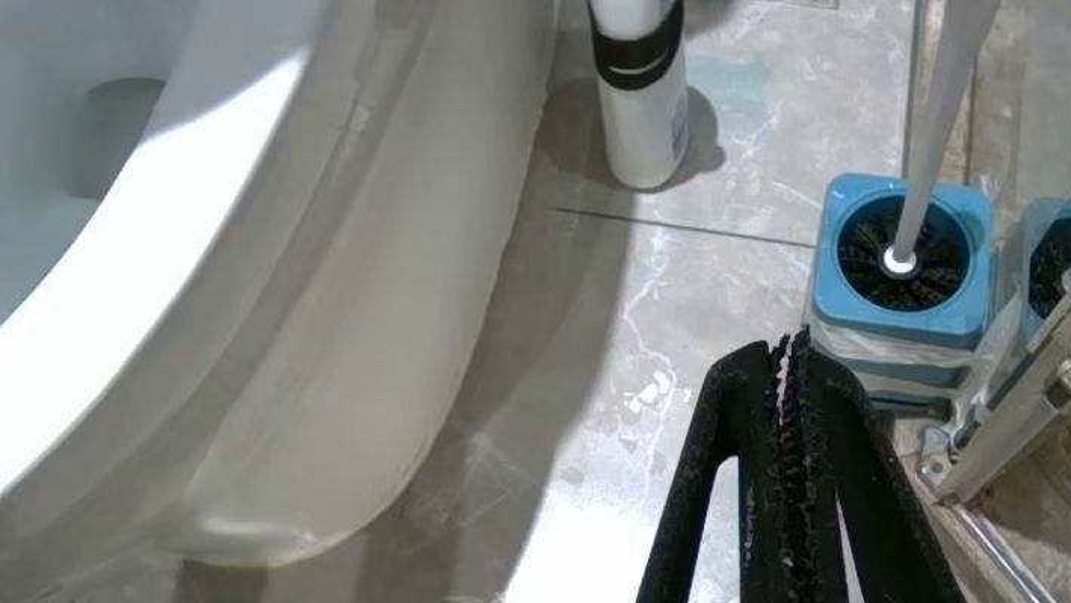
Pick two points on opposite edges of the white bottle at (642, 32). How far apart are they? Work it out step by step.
True span ≈ 5.5 cm
Opposite edges: (593, 35), (682, 31)
Apparent span = sqrt((682 - 593)^2 + (35 - 31)^2) = 89 px
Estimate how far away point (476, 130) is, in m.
0.542
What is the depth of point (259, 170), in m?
0.328
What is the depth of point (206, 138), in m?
0.327
